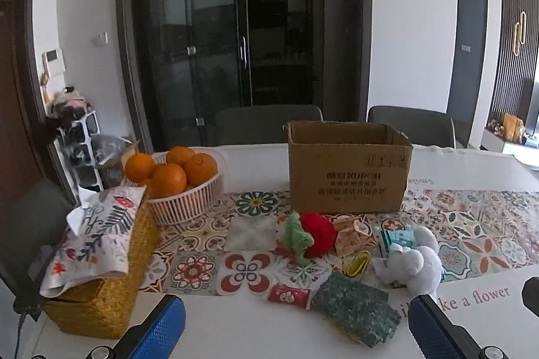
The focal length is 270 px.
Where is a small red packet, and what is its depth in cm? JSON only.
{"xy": [289, 296], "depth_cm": 37.5}
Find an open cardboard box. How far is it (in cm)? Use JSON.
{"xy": [346, 167], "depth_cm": 48.2}
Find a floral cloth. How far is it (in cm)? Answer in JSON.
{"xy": [100, 269], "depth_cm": 26.0}
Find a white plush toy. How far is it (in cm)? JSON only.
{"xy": [414, 266], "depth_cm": 35.4}
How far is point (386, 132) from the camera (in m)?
0.581
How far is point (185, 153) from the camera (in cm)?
54.3
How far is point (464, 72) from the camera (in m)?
2.729
